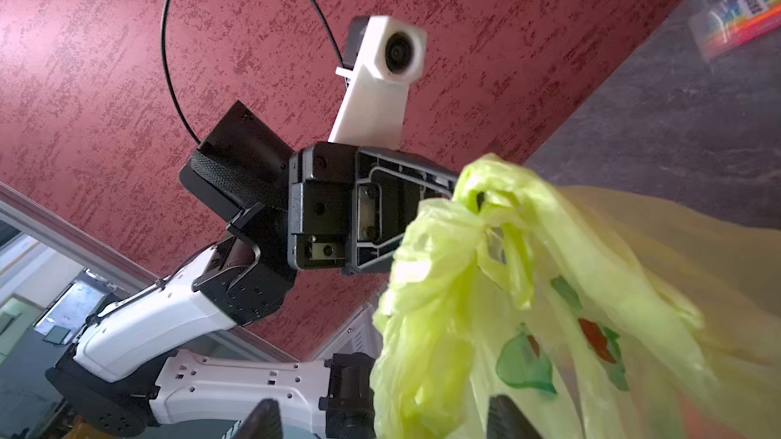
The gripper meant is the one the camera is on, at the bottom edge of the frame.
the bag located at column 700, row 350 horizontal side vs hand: Right.
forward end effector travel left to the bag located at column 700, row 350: 1 cm.
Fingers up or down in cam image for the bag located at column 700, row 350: Up.
